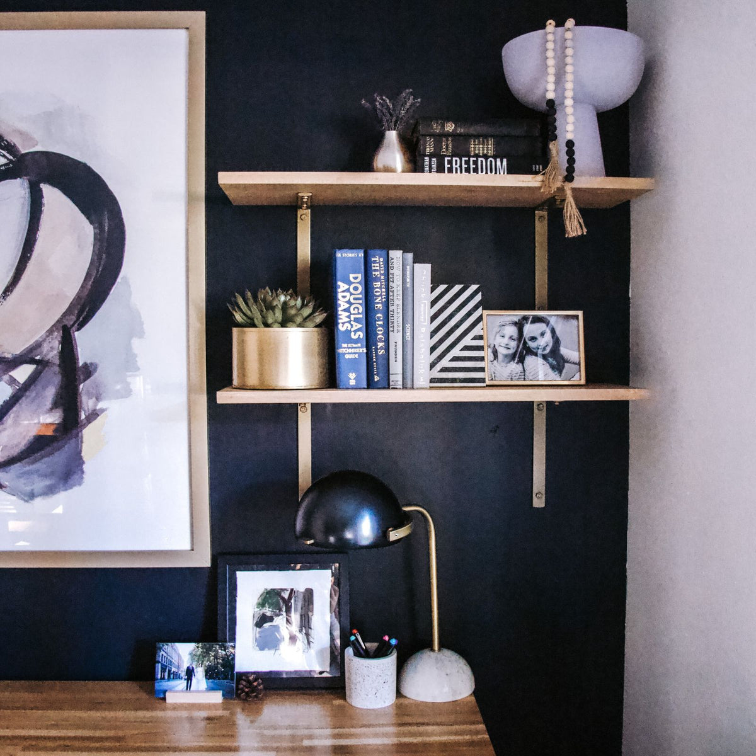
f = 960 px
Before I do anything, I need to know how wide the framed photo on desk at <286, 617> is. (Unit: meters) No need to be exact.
~0.24 m.
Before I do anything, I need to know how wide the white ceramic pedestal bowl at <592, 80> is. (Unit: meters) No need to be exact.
~0.24 m.
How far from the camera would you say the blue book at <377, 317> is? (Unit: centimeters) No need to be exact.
~148 cm.
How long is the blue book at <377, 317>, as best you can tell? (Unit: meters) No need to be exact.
~0.21 m.
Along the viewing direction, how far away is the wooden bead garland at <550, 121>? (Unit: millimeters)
~1484 mm.
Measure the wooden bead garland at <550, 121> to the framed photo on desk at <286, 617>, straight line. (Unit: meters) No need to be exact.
~0.91 m.
